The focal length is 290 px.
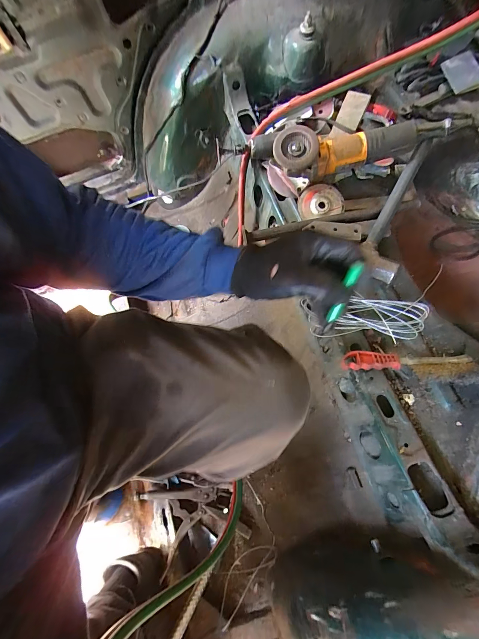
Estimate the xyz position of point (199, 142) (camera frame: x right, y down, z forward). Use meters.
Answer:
(-0.110, -0.489, 0.853)

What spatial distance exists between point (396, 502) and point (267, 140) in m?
0.756

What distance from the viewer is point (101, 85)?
2.747ft

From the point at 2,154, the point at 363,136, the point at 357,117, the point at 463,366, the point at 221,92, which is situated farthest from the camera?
the point at 221,92

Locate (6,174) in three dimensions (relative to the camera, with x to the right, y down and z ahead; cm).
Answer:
(-18.2, -11.2, 24.6)

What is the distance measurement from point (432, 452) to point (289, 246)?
1.364 feet

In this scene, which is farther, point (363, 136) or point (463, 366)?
point (363, 136)

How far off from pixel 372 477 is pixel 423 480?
8.5 cm

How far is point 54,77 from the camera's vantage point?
0.797 meters

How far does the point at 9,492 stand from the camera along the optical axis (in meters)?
0.249

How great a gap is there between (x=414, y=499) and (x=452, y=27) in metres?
0.884

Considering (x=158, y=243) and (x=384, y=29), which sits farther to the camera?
(x=384, y=29)

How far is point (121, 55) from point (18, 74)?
0.256m

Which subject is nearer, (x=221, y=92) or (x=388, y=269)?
(x=388, y=269)

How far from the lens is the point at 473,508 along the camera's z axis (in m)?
0.412

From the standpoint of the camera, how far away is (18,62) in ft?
2.490

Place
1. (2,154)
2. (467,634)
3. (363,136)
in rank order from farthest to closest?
(363,136) → (467,634) → (2,154)

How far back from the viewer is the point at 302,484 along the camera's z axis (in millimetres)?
624

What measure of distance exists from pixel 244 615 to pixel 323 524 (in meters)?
0.262

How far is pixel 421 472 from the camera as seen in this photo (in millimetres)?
446

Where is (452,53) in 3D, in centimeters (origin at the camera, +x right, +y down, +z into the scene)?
(54.1, -67.0, 75.8)

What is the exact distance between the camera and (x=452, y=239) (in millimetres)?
736

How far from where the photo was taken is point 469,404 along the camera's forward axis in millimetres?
463
